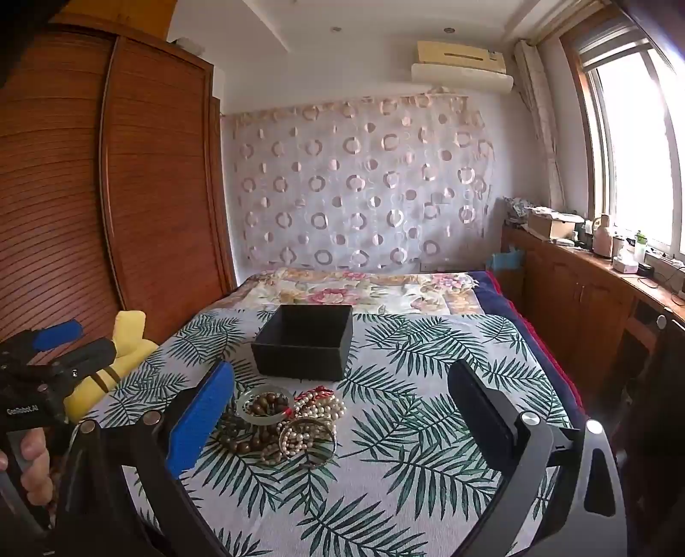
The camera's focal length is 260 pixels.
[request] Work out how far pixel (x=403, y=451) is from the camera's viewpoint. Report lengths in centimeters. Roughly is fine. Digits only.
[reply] 23
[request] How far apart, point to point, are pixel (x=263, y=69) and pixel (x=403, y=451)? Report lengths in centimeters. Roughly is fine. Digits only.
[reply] 278
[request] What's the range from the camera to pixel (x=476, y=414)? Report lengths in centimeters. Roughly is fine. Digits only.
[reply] 8
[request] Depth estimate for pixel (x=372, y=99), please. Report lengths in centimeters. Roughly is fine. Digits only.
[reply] 175
